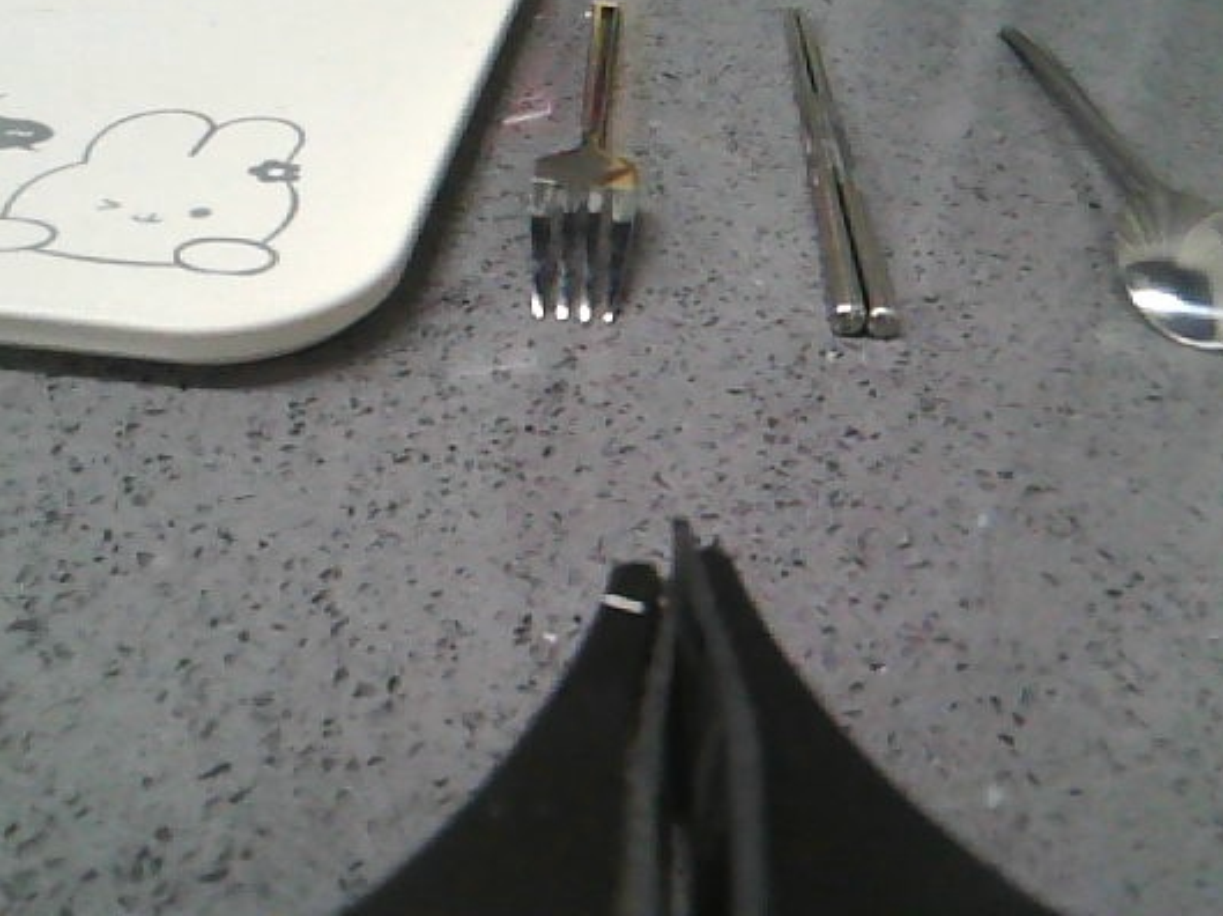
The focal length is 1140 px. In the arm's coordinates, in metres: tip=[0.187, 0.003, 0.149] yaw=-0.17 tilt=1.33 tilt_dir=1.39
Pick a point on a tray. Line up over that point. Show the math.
Tray: at (204, 84)
Going straight down, the gripper lands at: (671, 884)
Error right in the image ≈ -0.123 m
Error up in the image ≈ 0.208 m
Image right, in the arm's axes = (cos(yaw), sin(yaw)) = (cos(-0.17), sin(-0.17)) = (0.986, -0.169)
Image up, in the arm's axes = (-sin(yaw), cos(yaw)) = (0.169, 0.986)
Move = error right * image right + error up * image up = -0.123 * (0.986, -0.169) + 0.208 * (0.169, 0.986) = (-0.086, 0.226) m
Goal = tip + move = (0.187, 0.003) + (-0.086, 0.226) = (0.101, 0.229) m
Distance to move = sqrt((-0.086)^2 + 0.226^2) = 0.242 m
Lined up before the move (within 0.02 m)? 0.242 >= 0.02, so no
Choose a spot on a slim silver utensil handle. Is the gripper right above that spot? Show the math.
Slim silver utensil handle: at (1133, 174)
Going straight down, the gripper lands at: (671, 884)
Error right in the image ≈ 0.123 m
Error up in the image ≈ 0.195 m
Image right, in the arm's axes = (cos(yaw), sin(yaw)) = (cos(-0.17), sin(-0.17)) = (0.986, -0.169)
Image up, in the arm's axes = (-sin(yaw), cos(yaw)) = (0.169, 0.986)
Move = error right * image right + error up * image up = 0.123 * (0.986, -0.169) + 0.195 * (0.169, 0.986) = (0.154, 0.171) m
Goal = tip + move = (0.187, 0.003) + (0.154, 0.171) = (0.341, 0.174) m
Distance to move = sqrt(0.154^2 + 0.171^2) = 0.230 m
Lined up (within 0.02 m)? 0.230 >= 0.02, so no
